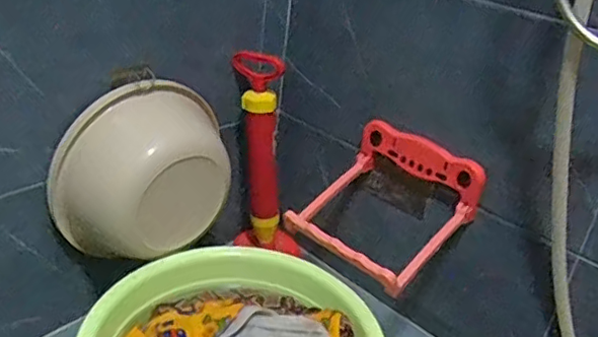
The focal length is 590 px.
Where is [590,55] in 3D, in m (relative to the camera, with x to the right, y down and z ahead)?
(0.339, -0.131, 0.686)

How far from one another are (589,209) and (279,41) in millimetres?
603

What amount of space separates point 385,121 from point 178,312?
0.467 m

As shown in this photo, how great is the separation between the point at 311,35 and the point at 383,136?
25.0 cm

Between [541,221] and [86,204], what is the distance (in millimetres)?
674

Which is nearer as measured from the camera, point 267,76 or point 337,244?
point 337,244

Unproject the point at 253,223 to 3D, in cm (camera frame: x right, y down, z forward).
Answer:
(-9.0, 11.0, 117.2)

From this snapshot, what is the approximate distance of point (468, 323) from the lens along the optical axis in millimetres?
1031

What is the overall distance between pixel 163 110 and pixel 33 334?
42.1cm

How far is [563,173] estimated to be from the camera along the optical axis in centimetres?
81.0

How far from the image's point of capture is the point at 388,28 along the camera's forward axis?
3.185 feet

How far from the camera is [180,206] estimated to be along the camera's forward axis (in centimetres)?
91.8

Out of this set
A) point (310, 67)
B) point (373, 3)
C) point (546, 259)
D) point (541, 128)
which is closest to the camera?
point (541, 128)

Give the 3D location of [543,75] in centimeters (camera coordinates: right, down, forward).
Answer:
(31.5, -11.9, 75.7)

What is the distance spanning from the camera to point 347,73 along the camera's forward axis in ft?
3.506

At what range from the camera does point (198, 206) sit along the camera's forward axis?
3.038 feet

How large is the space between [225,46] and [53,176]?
0.371 meters

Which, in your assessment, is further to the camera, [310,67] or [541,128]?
[310,67]

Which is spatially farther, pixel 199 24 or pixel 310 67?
pixel 310 67

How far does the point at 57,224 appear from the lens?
35.21 inches

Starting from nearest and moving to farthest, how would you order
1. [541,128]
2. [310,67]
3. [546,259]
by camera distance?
1. [541,128]
2. [546,259]
3. [310,67]

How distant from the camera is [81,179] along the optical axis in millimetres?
861

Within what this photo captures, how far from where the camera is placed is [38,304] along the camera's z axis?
93.3 centimetres
